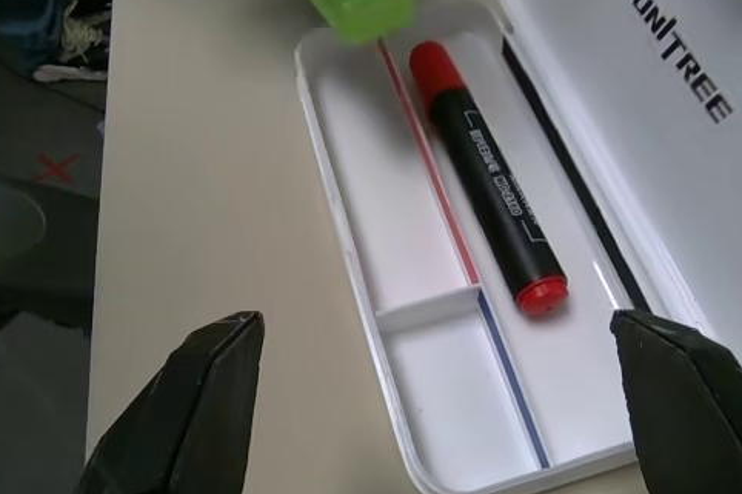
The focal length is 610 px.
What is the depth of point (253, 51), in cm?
26.6
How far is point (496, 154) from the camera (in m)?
0.216
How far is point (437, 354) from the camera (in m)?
0.194
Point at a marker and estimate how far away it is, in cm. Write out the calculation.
Location: (534, 279)
Endpoints: (464, 189), (506, 167)
Size in the image = √((506 − 464)² + (189 − 167)²) = 47 px
Actual size ≈ 1.6 cm
Depth = focal length × actual size ÷ size in the image = 610 × 1.6 ÷ 47 = 20.8 cm
